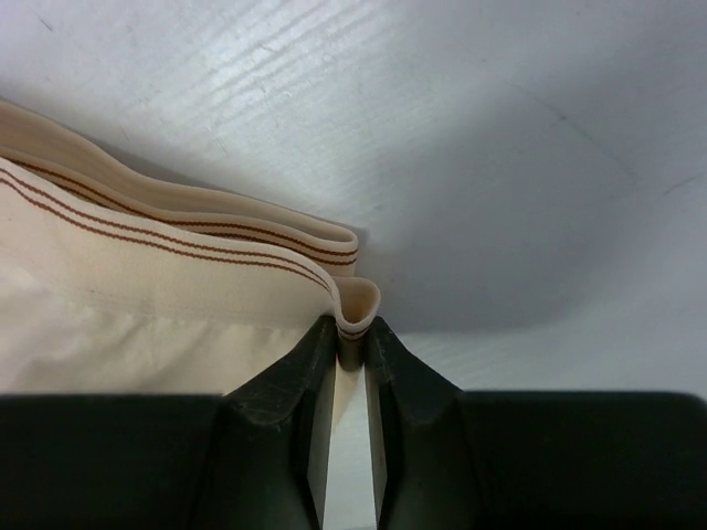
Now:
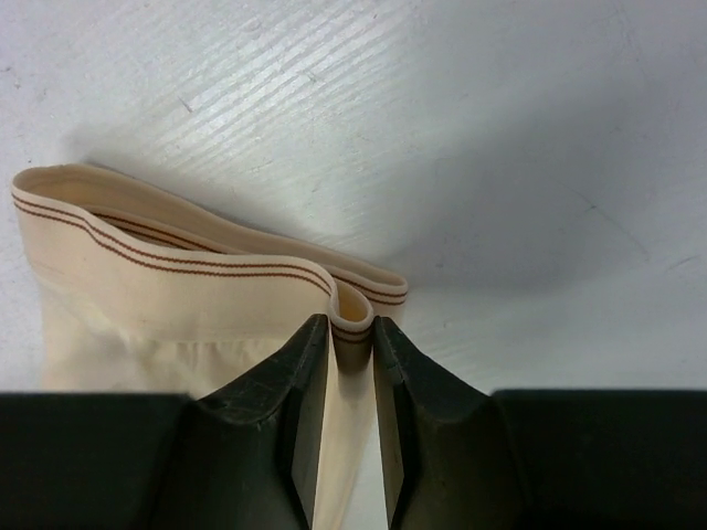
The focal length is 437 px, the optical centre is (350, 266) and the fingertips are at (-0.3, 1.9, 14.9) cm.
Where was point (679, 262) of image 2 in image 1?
[675, 185]
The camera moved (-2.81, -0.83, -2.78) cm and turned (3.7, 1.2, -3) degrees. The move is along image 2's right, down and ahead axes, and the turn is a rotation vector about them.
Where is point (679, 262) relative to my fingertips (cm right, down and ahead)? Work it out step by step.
Same point in image 1: (675, 185)
Lens distortion: small
Without the rotation = (675, 185) rotated by (-3.7, -1.2, 3) degrees = (661, 231)
Disparity in y = 231 − 262 = -31 px
Pixels from centre = 231 − 266 = -35 px
Depth = (focal length × move down − pixels from centre × move ahead) ÷ disparity = (437 × (-0.83) − (-35) × (-2.78)) ÷ (-31) = (-362.71 − 97.3) ÷ (-31) = -460.01 ÷ (-31) = 14.8 cm
Right of the camera ≈ 11.3 cm
Down from the camera ≈ -0.2 cm
From the fingertips = (right, down, depth) − fingertips = (11.3, -0.2, 14.8) − (-0.3, 1.9, 14.9) = (11.6, -2.1, -0.1) cm
Between the fingers? no
